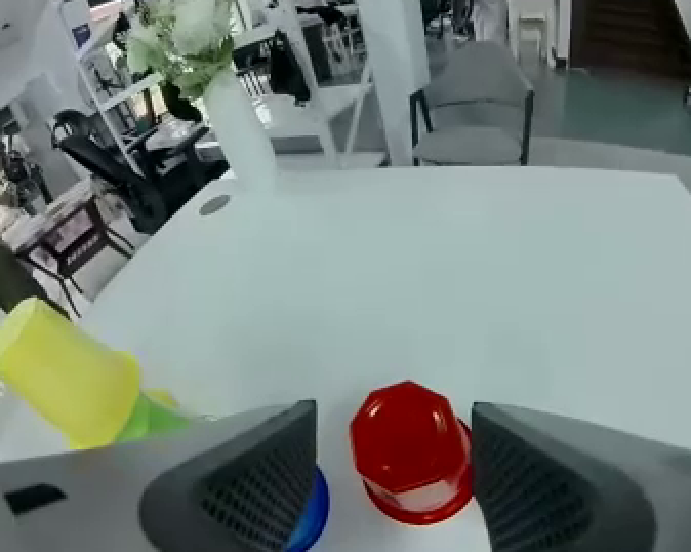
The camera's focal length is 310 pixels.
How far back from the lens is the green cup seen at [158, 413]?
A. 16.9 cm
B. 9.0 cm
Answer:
A.
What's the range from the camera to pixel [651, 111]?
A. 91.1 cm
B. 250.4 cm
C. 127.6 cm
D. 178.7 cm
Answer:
C.
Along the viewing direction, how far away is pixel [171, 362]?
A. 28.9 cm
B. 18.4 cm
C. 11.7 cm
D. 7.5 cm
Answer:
A.
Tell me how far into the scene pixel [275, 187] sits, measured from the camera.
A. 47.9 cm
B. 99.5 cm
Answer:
A.
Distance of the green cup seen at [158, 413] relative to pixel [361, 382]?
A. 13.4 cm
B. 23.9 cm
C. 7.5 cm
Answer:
A.
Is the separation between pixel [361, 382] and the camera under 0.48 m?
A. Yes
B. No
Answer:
A.
